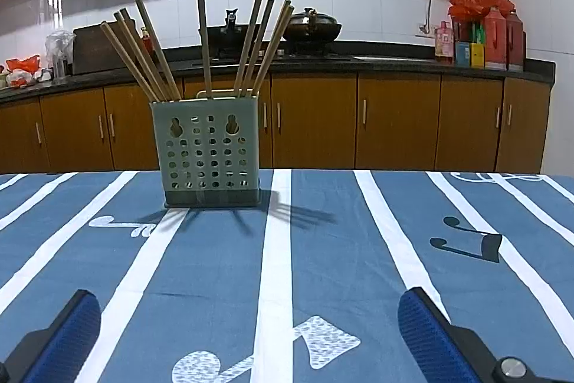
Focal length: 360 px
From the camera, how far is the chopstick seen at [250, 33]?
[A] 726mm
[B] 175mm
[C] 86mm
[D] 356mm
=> D
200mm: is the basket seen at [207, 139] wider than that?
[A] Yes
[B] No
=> B
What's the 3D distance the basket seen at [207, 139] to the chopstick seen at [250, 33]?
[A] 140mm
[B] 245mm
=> A
